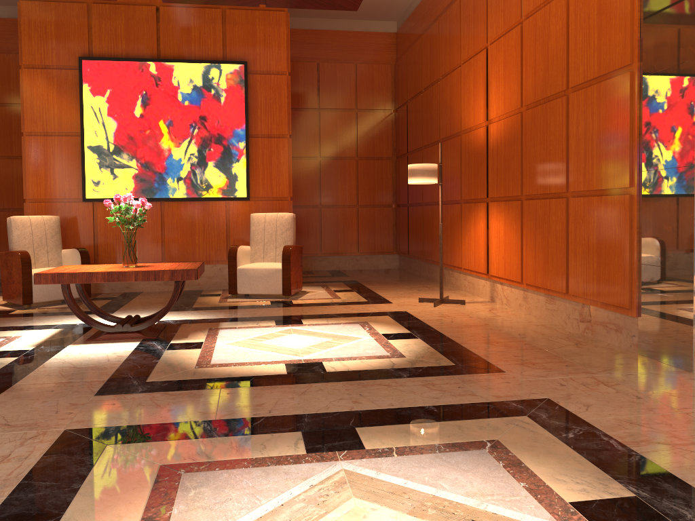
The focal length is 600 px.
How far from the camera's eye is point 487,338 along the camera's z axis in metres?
4.49

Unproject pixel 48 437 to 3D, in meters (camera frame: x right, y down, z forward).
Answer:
(-1.28, 0.86, 2.57)

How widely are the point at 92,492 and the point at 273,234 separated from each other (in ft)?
17.0

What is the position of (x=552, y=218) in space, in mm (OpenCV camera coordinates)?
(1684, -151, 4933)

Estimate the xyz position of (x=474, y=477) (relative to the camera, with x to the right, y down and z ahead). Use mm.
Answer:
(452, 855, 2135)

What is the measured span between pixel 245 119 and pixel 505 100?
3.31 meters

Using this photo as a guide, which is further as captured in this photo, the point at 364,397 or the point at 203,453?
the point at 364,397

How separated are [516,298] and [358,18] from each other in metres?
6.14

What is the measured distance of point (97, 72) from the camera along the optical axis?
23.8 feet

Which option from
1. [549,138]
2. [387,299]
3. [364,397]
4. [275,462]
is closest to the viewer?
[275,462]

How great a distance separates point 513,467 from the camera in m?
2.22

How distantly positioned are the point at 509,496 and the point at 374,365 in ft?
5.84

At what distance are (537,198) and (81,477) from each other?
4.21 m

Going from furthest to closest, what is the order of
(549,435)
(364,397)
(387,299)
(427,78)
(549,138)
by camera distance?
(427,78)
(387,299)
(549,138)
(364,397)
(549,435)

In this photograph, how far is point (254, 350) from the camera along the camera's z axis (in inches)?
165

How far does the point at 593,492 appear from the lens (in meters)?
2.01

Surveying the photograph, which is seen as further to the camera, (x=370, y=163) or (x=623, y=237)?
(x=370, y=163)

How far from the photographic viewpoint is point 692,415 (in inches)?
108

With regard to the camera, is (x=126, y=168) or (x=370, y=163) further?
(x=370, y=163)

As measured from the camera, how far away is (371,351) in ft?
13.5

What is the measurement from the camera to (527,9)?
532cm

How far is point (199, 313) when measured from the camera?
5.78 metres

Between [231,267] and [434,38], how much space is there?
4.03 m
